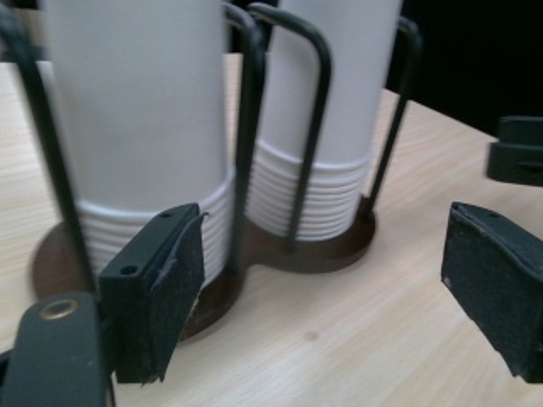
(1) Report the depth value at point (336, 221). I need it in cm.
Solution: About 21.5 cm from the camera.
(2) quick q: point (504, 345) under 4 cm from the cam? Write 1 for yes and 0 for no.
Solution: 0
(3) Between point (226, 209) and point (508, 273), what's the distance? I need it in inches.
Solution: I get 4.6 in.
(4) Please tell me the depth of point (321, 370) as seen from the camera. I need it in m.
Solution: Estimated at 0.168 m.
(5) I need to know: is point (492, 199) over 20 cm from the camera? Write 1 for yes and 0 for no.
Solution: 1
